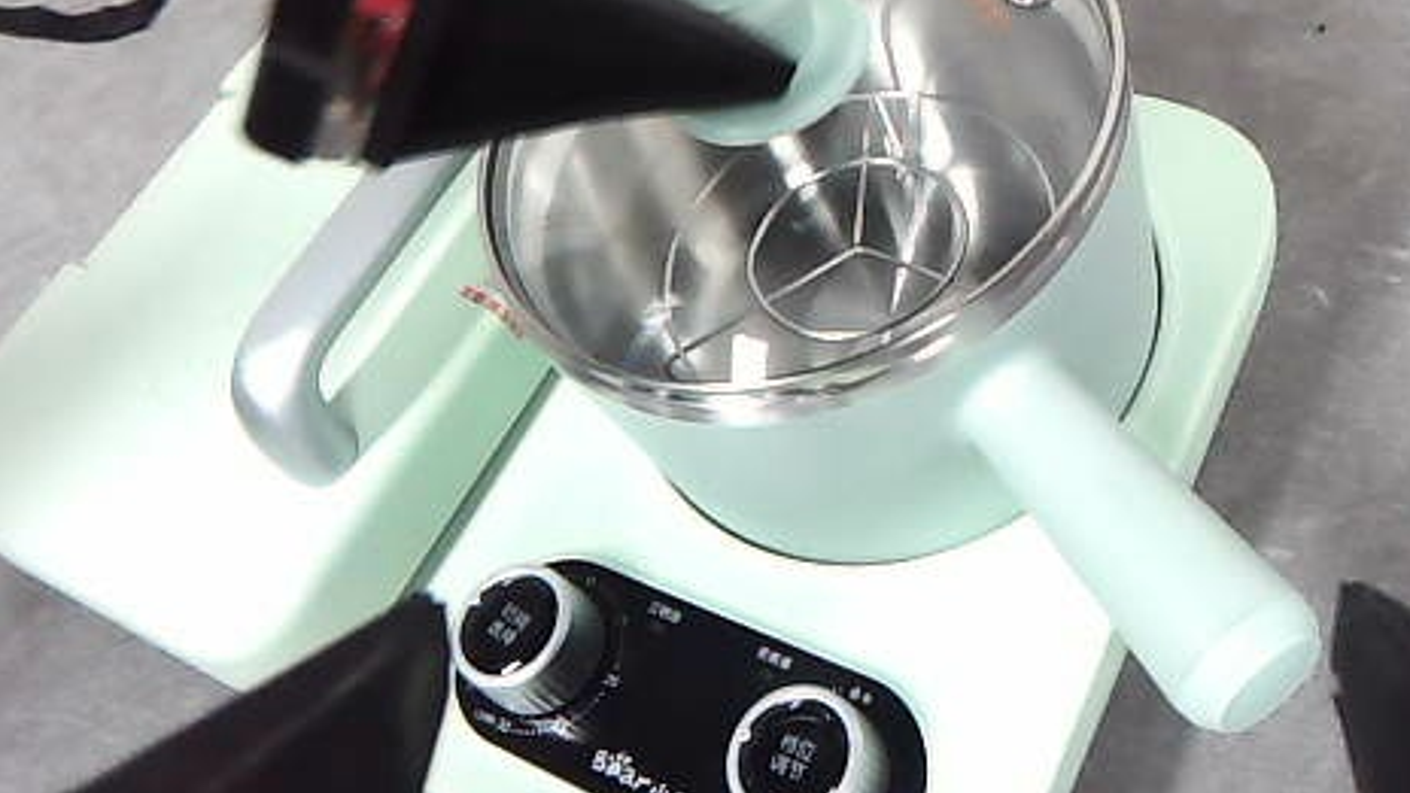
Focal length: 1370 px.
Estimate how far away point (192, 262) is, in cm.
42.4
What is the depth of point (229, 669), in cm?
35.5
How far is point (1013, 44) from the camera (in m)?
0.322
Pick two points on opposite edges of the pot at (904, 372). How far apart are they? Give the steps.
Physical span ≈ 12.7 cm
Edge pixels: (628, 427), (1152, 259)
Span in pixels = √((1152 − 628)² + (427 − 259)²) = 550 px
